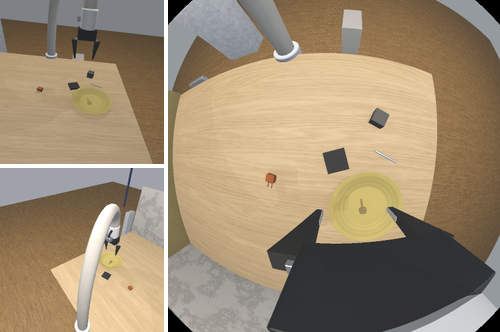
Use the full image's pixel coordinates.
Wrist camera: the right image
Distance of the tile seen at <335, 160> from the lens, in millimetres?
346 mm.
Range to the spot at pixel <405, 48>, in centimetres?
104.5 cm.
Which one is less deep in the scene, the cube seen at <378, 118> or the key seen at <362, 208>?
The cube.
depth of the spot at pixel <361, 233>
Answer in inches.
14.1 in.
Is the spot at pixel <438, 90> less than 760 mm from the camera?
No.
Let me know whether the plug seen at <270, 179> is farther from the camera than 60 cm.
No.
